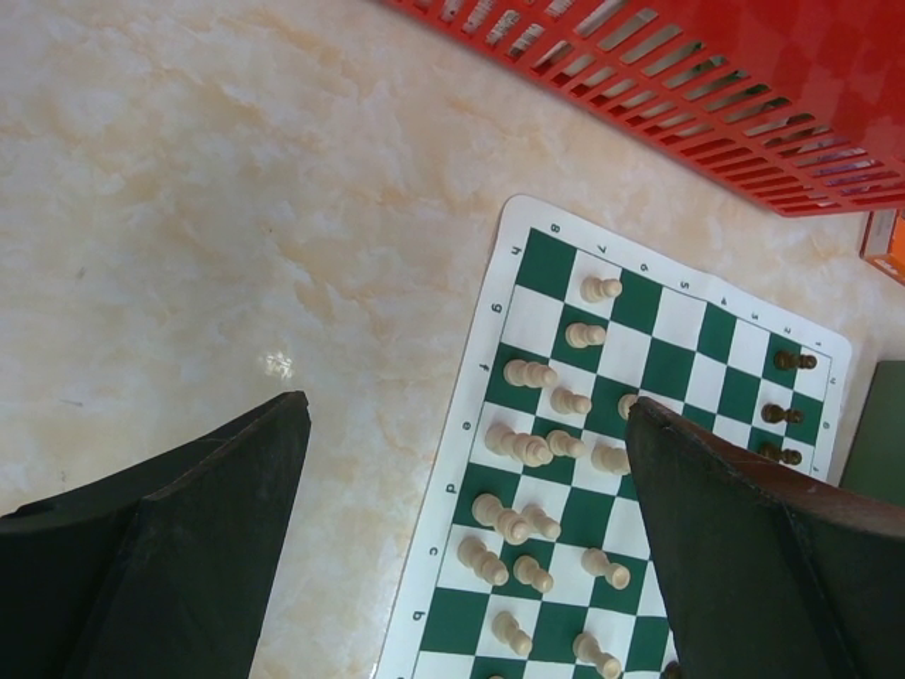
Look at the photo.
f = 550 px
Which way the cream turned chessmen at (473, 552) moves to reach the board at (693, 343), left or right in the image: right.
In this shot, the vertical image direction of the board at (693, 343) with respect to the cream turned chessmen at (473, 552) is up.
